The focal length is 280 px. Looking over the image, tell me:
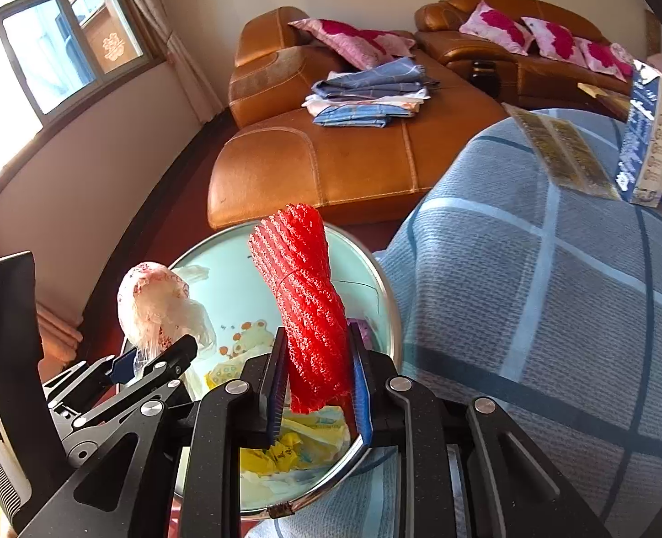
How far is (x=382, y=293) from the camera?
0.525 feet

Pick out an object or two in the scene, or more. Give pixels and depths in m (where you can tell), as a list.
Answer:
- red foam net sleeve (306,301)
- bag (158,306): 0.160 m
- carton (652,141)
- flat gold packet (565,155)
- blue checked cloth (547,306): 0.117 m

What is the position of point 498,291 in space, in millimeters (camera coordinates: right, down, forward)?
(88, 12, 130)

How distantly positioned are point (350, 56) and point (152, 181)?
1467mm

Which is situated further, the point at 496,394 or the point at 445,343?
the point at 445,343

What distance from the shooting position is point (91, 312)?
1.037 metres

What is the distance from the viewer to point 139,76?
1.297 metres

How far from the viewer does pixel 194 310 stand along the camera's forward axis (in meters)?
0.182

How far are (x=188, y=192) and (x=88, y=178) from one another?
68.9cm

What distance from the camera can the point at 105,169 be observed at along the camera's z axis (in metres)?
1.168

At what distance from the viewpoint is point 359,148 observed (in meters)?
0.703

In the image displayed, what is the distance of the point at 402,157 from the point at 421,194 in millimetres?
109

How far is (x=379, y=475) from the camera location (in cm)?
11.4

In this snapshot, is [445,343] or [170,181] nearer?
[445,343]

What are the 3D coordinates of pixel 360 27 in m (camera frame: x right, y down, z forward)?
(0.282, -1.975, 1.684)

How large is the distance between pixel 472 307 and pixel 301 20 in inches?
56.44

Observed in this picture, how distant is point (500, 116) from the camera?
63.3 cm

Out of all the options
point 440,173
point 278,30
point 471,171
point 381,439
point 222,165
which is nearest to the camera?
point 381,439
